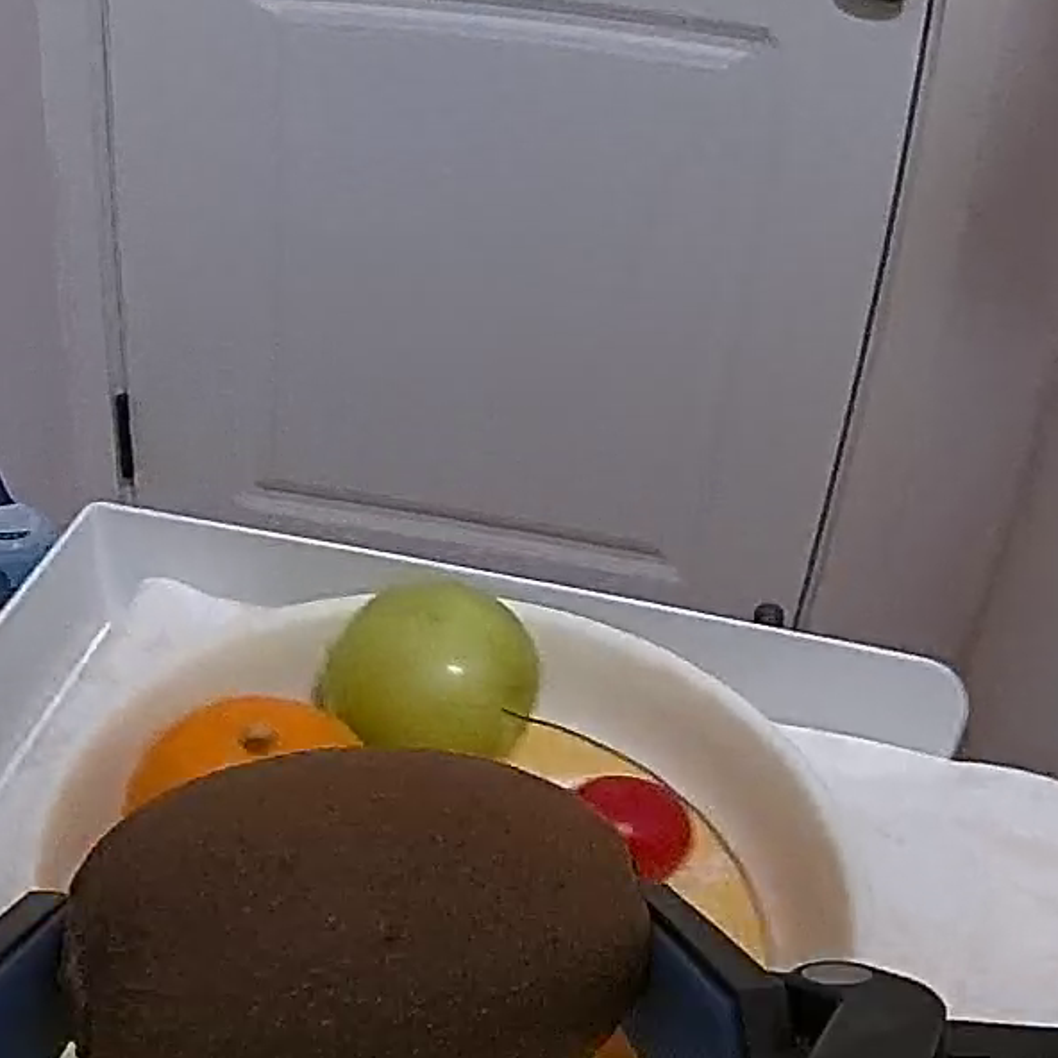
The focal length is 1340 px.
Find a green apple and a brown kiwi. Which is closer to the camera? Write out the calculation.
Green apple: at (433, 669), depth ≈ 33.7 cm
Brown kiwi: at (352, 960), depth ≈ 12.5 cm
Comparison: 12.5 < 33.7
Closer to the camera: brown kiwi
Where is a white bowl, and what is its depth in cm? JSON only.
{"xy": [790, 808], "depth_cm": 33.2}
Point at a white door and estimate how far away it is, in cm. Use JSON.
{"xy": [513, 4], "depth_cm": 110.6}
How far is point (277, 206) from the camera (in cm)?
128.5
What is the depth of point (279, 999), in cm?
12.4
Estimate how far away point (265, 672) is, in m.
0.374
